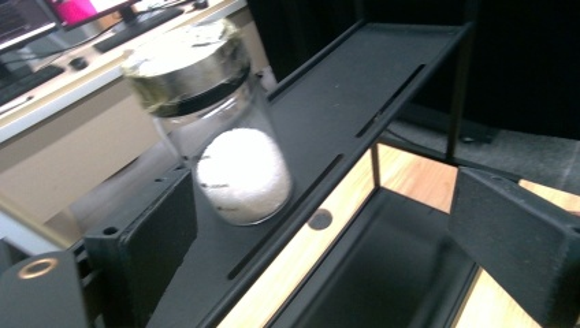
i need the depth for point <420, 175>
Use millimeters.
544
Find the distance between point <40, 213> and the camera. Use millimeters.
1485
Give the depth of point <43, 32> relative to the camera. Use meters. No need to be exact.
1.61
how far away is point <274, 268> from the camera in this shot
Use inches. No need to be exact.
19
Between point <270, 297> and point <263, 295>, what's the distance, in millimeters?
11
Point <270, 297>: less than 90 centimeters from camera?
Yes.
